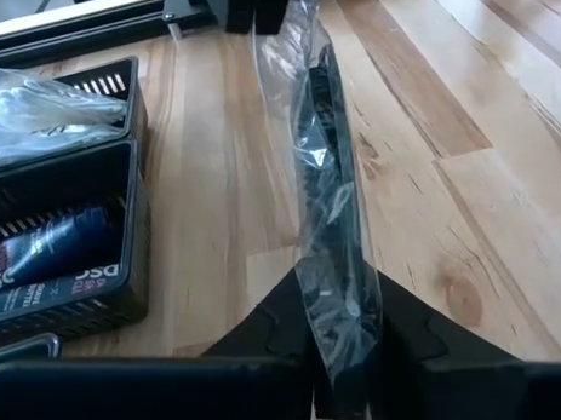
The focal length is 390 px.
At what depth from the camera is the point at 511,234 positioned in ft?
0.70

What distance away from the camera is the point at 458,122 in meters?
0.28

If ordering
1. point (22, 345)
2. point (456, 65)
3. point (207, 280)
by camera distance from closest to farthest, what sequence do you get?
point (22, 345)
point (207, 280)
point (456, 65)

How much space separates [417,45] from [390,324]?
35.6 centimetres

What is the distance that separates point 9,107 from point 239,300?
7.64 inches

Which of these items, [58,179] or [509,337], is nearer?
[509,337]

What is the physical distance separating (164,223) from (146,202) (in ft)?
0.07

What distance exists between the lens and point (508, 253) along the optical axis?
207 millimetres

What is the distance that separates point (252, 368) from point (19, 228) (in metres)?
0.30

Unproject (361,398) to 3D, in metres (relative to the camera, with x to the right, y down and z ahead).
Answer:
(0.014, 0.032, 0.066)

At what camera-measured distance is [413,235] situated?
0.23 metres

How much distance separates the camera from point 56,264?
9.69 inches

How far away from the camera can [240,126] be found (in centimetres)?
32.9

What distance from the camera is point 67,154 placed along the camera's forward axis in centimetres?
25.2

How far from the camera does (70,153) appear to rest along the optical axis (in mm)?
252

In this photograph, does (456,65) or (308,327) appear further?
(456,65)

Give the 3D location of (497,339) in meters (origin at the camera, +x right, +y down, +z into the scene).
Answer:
(0.103, 0.062, 0.179)
